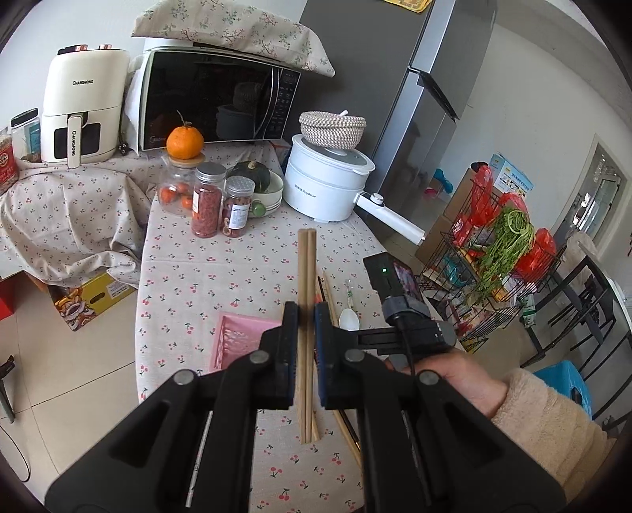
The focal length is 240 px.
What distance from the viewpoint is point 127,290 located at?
593 mm

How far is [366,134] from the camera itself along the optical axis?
0.727 metres

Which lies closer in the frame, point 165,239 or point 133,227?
point 165,239

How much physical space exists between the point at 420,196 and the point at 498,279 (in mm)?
1076

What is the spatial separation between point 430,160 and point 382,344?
3.830 ft

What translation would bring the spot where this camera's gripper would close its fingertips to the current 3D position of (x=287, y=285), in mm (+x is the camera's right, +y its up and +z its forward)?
(-34, -36, 324)

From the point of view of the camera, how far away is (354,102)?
70.9cm

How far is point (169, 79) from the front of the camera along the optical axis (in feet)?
1.220

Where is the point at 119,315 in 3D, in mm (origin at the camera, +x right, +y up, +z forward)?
(-561, -203, 554)

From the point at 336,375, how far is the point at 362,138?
806 millimetres

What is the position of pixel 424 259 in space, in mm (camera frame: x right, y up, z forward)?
(680, -66, 1276)

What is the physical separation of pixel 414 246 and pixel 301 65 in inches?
46.96

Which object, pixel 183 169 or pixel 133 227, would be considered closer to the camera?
pixel 183 169

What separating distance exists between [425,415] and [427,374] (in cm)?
1.7

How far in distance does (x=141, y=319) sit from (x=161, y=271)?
0.103 meters

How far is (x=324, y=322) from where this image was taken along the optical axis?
103 mm

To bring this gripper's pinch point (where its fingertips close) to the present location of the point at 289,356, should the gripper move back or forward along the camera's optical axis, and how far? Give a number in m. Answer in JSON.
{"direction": "back", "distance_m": 0.051}

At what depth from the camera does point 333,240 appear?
24.27 inches

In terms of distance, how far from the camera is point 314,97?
79.5cm

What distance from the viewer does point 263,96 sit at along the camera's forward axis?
0.585 meters

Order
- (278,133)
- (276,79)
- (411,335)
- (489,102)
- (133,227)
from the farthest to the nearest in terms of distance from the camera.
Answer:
1. (489,102)
2. (278,133)
3. (276,79)
4. (133,227)
5. (411,335)

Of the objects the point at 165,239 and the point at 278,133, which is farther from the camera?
the point at 278,133

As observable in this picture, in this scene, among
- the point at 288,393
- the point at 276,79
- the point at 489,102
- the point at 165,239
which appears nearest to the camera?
the point at 288,393

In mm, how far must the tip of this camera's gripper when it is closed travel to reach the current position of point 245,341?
195

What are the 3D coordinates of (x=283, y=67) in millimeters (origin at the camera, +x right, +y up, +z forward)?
(-64, 515, 549)

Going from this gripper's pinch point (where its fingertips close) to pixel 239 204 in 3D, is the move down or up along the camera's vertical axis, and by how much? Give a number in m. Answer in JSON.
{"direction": "up", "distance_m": 0.121}

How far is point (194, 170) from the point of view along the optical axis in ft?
1.510
